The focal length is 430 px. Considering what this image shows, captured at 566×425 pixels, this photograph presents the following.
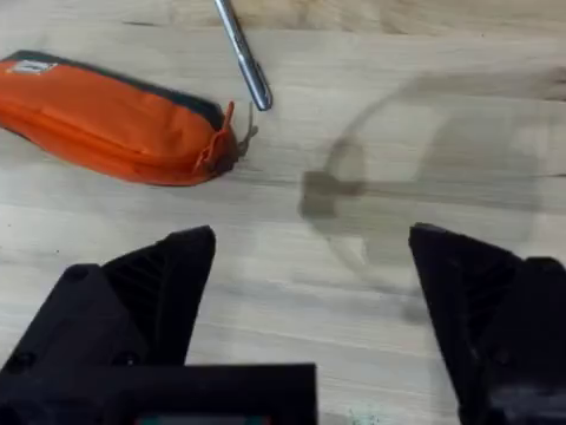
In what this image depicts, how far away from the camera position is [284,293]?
413mm

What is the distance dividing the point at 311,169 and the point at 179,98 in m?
0.136

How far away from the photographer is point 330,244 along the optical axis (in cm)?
39.4

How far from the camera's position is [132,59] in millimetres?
401

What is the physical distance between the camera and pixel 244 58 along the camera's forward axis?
14.52 inches

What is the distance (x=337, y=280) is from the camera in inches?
15.72

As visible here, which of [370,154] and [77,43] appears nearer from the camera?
[370,154]

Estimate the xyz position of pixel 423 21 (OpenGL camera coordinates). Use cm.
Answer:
(11.4, 15.4, -34.0)

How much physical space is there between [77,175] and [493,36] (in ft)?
1.306

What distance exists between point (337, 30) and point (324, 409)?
0.354 m

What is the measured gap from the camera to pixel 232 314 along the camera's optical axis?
43.0 centimetres

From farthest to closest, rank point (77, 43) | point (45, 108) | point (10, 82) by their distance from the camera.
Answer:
point (77, 43)
point (10, 82)
point (45, 108)

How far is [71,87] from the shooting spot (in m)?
0.345

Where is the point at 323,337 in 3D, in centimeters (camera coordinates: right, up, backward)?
(3.9, -11.9, -41.3)

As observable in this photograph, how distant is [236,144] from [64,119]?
5.41 inches

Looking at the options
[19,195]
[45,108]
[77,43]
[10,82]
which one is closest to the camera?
[45,108]

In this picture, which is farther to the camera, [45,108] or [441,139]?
[441,139]

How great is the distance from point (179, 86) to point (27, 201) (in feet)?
0.671

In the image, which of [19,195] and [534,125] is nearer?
[534,125]

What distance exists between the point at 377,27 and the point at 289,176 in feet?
0.478

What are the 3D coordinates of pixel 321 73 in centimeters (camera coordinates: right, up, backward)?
(3.3, 11.9, -36.6)

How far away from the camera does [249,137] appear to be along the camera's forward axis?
39.1cm

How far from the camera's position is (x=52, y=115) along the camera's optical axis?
0.322 metres
